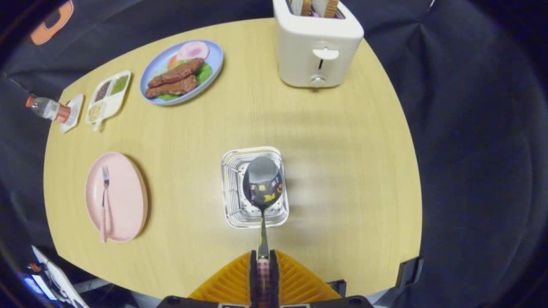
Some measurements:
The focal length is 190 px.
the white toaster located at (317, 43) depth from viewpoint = 0.217 meters
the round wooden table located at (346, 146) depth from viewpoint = 0.331 meters
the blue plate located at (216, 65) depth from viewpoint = 0.363 meters
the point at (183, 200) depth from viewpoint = 0.318 meters
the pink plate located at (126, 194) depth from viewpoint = 0.310 meters
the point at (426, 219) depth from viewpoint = 0.284 meters
